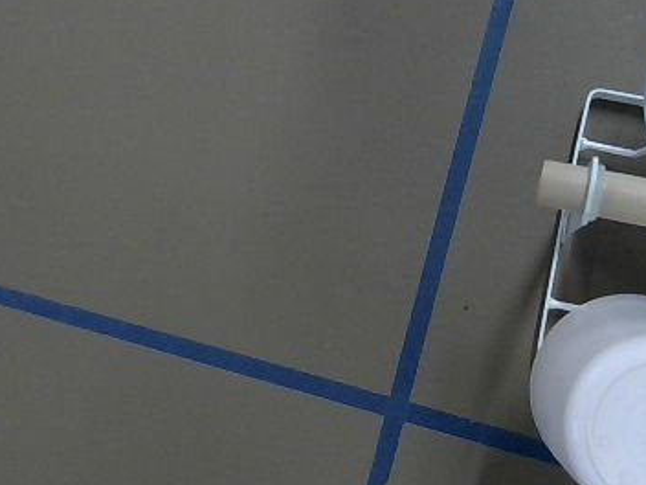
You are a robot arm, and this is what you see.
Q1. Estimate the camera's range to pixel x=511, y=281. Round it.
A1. 41 cm

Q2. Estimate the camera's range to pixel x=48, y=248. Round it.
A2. 47 cm

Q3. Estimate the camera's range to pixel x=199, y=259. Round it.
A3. 45 cm

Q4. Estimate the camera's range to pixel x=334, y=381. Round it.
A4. 43 cm

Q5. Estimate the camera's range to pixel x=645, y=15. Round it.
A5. 40 cm

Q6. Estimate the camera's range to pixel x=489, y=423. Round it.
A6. 41 cm

